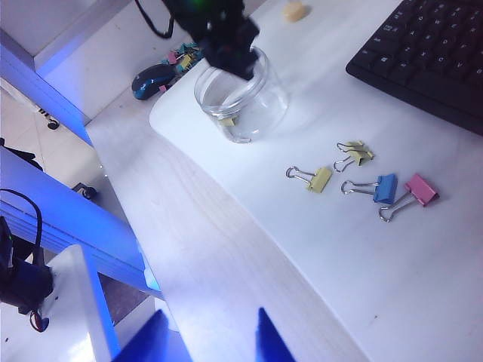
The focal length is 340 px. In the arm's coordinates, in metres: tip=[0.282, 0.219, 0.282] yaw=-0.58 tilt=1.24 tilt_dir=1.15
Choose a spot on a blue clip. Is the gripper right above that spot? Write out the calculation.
Blue clip: pixel (386, 185)
Spot straight below the gripper: below the picture
Error right in the picture ≈ 0.058 m
Error up in the picture ≈ 0.160 m
Picture right, in the arm's axes = (cos(yaw), sin(yaw)) = (cos(-0.58), sin(-0.58)) = (0.836, -0.548)
Picture up, in the arm's axes = (-sin(yaw), cos(yaw)) = (0.548, 0.836)
Move = error right * picture right + error up * picture up = 0.058 * (0.836, -0.548) + 0.160 * (0.548, 0.836) = (0.136, 0.102) m
New position = tip + move = (0.282, 0.219) + (0.136, 0.102) = (0.418, 0.321) m
Length of the move = sqrt(0.136^2 + 0.102^2) = 0.170 m
Lined up (within 0.02 m)? 0.170 >= 0.02, so no
